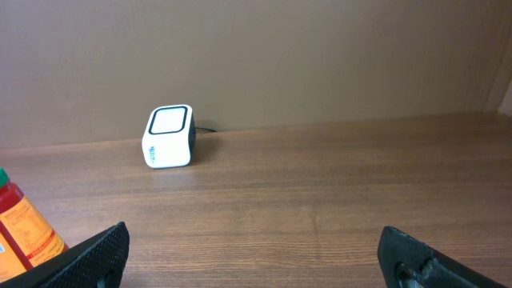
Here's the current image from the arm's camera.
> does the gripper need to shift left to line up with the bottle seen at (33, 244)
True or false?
true
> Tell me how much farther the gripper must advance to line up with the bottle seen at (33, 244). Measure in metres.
0.10
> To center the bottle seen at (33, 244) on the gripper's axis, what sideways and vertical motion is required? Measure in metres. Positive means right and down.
-0.20, 0.11
